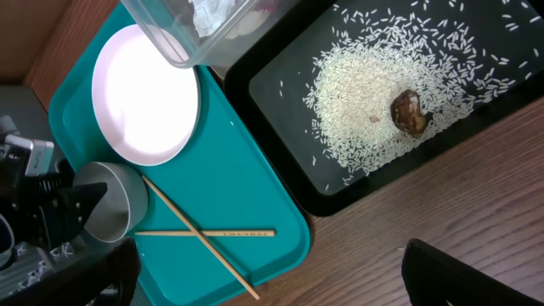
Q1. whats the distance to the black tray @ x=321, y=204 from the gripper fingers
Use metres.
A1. 0.224 m

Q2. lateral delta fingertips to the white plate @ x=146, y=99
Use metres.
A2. 0.175 m left

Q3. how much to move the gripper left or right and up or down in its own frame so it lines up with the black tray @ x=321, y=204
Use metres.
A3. 0.057 m right, 0.111 m down

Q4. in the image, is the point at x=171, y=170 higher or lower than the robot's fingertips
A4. higher

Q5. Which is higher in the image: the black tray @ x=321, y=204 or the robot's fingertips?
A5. the black tray @ x=321, y=204

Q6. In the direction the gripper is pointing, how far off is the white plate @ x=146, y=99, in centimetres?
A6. 31.0 cm

